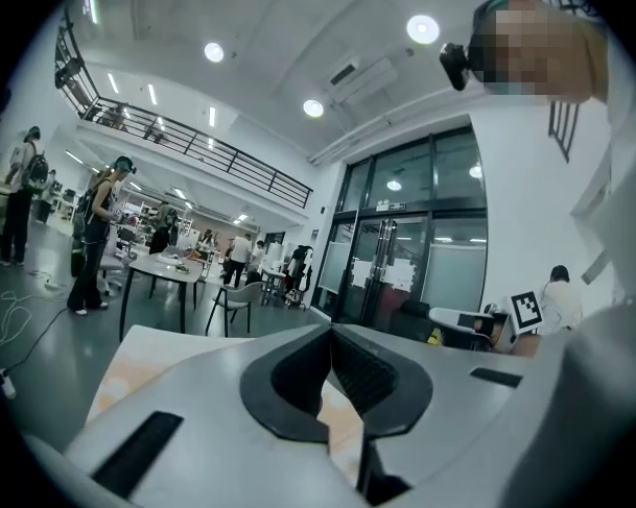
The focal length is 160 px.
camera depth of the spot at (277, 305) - 3.65 metres
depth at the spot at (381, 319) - 2.62 metres
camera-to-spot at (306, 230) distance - 4.83 metres
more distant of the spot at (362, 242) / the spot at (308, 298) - the spot at (308, 298)
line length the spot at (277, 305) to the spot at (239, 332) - 1.74 metres
